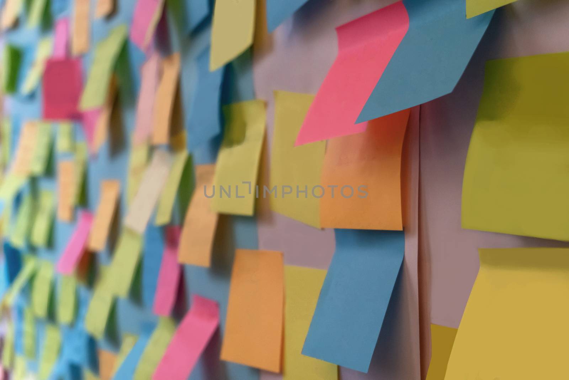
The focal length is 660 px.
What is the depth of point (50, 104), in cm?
63.3
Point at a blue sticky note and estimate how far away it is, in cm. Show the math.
Position in the image: (354, 297)
Edges: (331, 362), (378, 230)
Span in the image = √((378 - 331)² + (362 - 230)²) = 140 px
True span ≈ 7.5 cm
Depth = focal length × true span / span in the image = 660 × 7.5 / 140 = 35.4 cm
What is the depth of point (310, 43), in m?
0.391
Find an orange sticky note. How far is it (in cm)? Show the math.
Position in the image: (255, 310)
Edges: (252, 365), (259, 250)
Span in the image = √((259 - 252)² + (365 - 250)²) = 115 px
True span ≈ 7.5 cm
Depth = focal length × true span / span in the image = 660 × 7.5 / 115 = 43.0 cm
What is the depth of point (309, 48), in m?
0.391
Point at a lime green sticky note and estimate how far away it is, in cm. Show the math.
Position in the image: (103, 68)
Edges: (87, 109), (120, 25)
Span in the image = √((120 - 87)² + (109 - 25)²) = 90 px
True span ≈ 7.8 cm
Depth = focal length × true span / span in the image = 660 × 7.8 / 90 = 57.2 cm
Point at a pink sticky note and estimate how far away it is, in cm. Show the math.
Position in the image: (147, 98)
Edges: (139, 143), (153, 53)
Span in the image = √((153 - 139)² + (143 - 53)²) = 91 px
True span ≈ 7.3 cm
Depth = focal length × true span / span in the image = 660 × 7.3 / 91 = 52.9 cm
